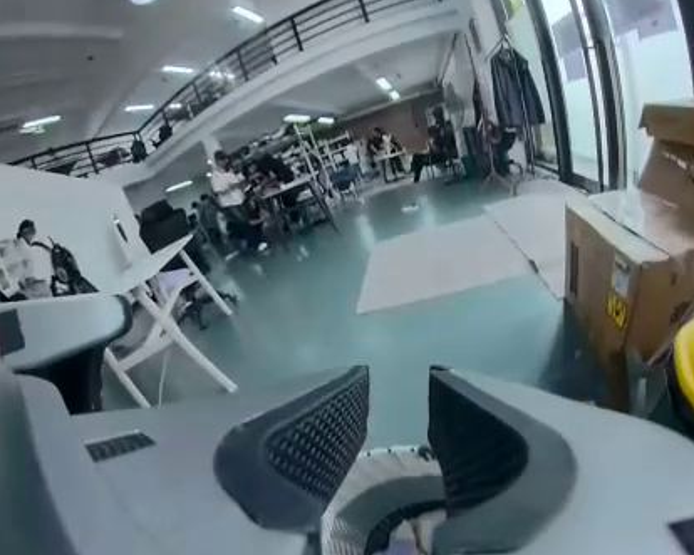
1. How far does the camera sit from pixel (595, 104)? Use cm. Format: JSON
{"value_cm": 98.1}
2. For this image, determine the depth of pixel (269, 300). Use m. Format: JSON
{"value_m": 2.173}
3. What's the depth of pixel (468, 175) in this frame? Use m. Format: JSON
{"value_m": 3.260}
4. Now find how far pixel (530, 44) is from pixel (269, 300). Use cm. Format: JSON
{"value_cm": 359.4}
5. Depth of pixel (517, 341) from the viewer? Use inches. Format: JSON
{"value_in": 34.4}
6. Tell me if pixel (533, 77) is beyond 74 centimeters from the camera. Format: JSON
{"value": true}
